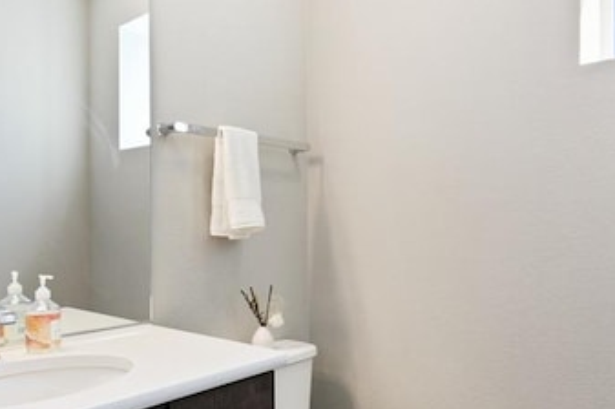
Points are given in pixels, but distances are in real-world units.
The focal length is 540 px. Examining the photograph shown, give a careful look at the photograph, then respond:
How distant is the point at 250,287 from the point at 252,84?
2.31ft

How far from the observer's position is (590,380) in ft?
4.72

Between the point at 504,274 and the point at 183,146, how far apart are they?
1041 mm

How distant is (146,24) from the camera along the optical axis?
1.60m

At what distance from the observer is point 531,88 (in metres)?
1.58

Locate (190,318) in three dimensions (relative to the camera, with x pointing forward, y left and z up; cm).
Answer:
(166, 36, -36)

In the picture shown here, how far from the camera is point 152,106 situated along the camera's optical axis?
1601mm

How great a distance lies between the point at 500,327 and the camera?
5.23 feet

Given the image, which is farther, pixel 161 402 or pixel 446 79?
pixel 446 79

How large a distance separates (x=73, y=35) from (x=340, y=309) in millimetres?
1240

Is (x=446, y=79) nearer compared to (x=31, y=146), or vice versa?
(x=31, y=146)

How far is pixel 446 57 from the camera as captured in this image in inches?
69.0

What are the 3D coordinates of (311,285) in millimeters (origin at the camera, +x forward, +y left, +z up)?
(2085, -13, -318)

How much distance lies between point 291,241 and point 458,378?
76cm

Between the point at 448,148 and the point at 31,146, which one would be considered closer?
the point at 31,146

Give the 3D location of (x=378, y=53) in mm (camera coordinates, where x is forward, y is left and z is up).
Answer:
(1919, -245, 519)

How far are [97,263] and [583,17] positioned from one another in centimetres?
147

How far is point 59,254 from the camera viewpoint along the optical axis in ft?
4.51

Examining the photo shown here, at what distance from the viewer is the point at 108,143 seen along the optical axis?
4.92 ft

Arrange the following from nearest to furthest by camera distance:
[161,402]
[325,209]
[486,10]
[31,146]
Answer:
[161,402] < [31,146] < [486,10] < [325,209]

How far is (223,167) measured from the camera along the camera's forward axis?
1.69m

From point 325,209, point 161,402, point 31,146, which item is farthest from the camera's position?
point 325,209

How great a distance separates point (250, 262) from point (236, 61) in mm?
685
